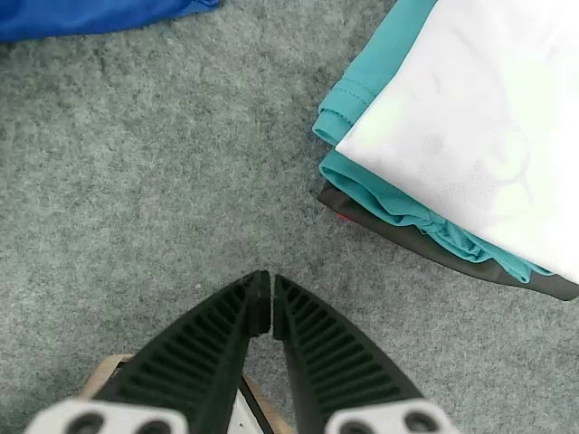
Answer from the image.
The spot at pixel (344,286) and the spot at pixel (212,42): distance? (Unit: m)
Roughly 0.163 meters.
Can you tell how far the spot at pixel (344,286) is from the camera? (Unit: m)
About 0.255 meters.
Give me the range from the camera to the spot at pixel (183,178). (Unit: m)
0.234 meters or so.
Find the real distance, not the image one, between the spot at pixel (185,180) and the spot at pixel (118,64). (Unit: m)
My estimate is 0.071 meters.
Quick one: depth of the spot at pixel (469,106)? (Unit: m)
0.179 meters or so.
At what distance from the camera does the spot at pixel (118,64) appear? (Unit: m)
0.223 meters from the camera.
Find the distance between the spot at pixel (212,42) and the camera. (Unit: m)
Its depth is about 0.229 meters.
